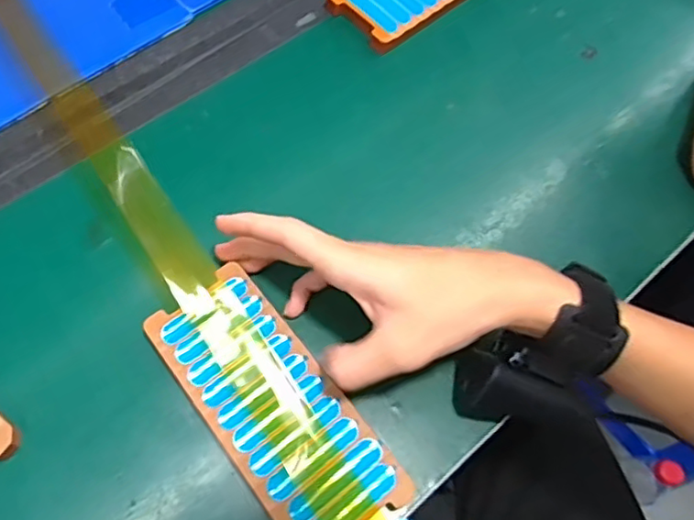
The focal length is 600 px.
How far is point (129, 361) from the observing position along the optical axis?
1.237 ft

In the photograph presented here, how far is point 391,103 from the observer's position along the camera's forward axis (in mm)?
489

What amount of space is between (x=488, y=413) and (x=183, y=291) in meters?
0.20

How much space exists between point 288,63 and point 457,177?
169mm

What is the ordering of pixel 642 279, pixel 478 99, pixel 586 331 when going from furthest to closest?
pixel 478 99 → pixel 642 279 → pixel 586 331

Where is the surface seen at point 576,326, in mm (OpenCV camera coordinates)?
(113, 32, 329)

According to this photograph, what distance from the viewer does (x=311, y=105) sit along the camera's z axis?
19.03 inches

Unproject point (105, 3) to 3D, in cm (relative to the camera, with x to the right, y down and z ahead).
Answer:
(-21.5, -22.9, 49.0)

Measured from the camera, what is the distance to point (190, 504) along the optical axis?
1.139 ft

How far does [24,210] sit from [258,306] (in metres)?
0.19

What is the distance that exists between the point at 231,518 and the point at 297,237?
0.16m

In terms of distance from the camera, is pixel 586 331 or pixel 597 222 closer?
pixel 586 331

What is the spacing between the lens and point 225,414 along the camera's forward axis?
1.158ft

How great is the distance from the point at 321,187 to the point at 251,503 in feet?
0.73

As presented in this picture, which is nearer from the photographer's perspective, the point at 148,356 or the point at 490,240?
the point at 148,356

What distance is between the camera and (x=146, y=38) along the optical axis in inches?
19.23

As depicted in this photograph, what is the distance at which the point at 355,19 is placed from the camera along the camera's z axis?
1.662 ft

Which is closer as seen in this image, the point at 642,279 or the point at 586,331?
the point at 586,331

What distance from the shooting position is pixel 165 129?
0.44m

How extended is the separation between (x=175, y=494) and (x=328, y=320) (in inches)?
5.50

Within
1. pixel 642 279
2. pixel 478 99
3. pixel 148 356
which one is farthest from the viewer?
pixel 478 99

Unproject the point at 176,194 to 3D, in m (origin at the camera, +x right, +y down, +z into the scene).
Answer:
(-0.126, -0.048, 0.422)

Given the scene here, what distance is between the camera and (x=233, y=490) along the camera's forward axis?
35.2 cm
